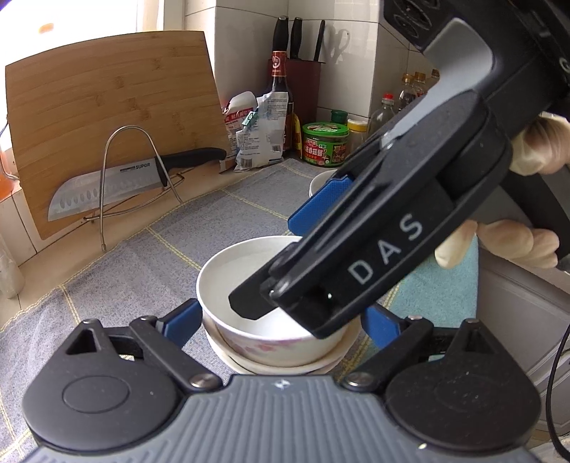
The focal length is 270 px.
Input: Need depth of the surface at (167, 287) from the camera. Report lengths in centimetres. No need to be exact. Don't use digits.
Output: Twenty-seven centimetres
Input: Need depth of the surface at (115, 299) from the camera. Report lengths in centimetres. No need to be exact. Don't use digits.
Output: Twenty-five centimetres
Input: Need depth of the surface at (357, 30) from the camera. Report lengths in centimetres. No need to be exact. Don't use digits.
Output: Forty-six centimetres
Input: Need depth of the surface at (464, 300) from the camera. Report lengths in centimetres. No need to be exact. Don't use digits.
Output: Twenty-seven centimetres
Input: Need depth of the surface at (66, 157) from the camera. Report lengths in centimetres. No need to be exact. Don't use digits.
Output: Twenty-four centimetres
